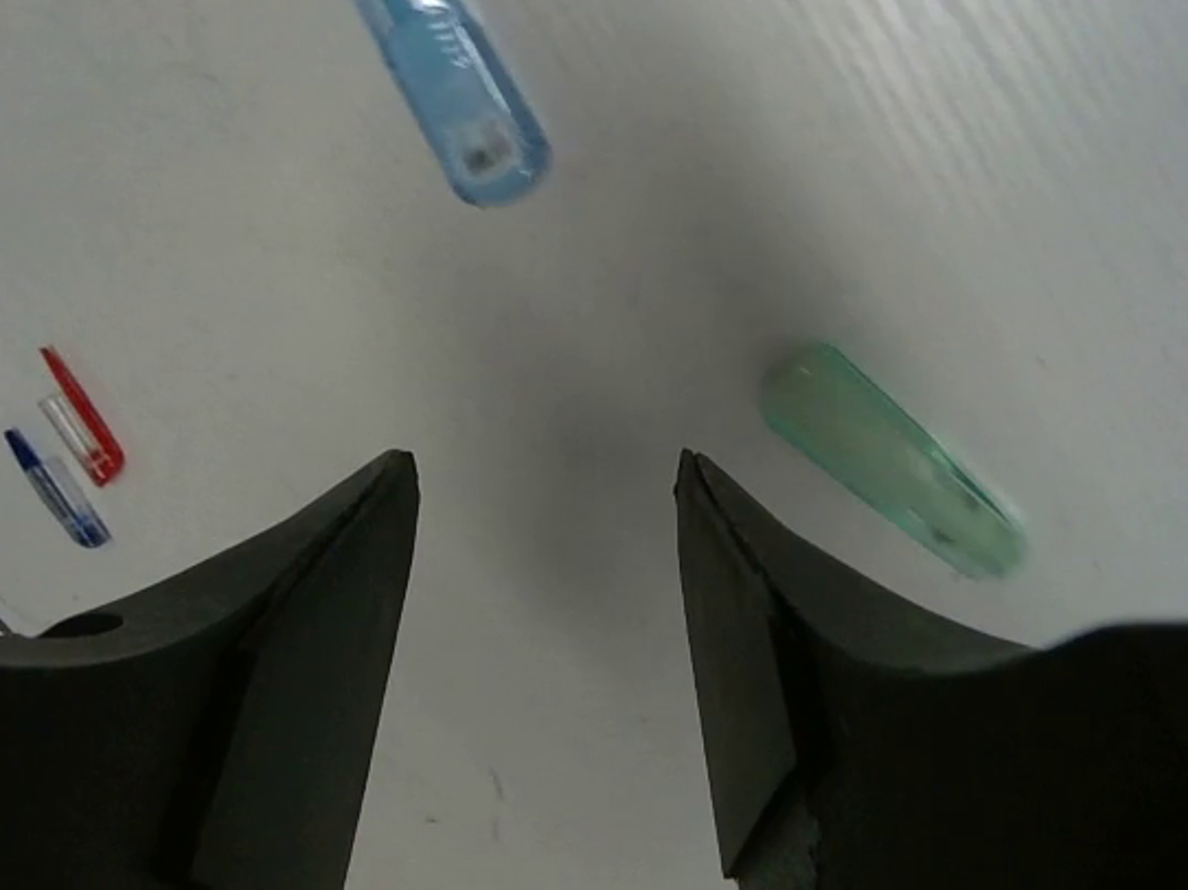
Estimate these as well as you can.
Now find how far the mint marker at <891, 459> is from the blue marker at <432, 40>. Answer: 162 mm
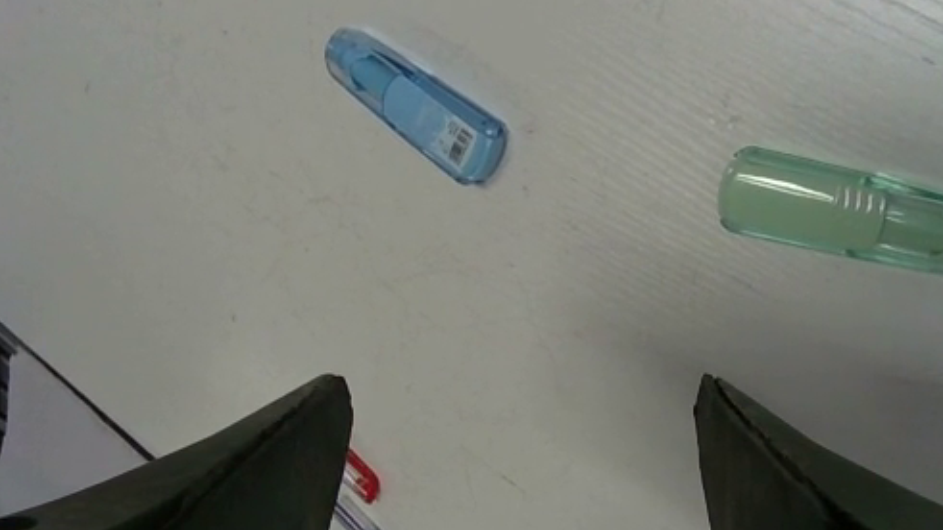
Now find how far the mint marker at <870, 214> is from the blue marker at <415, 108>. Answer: 165 mm
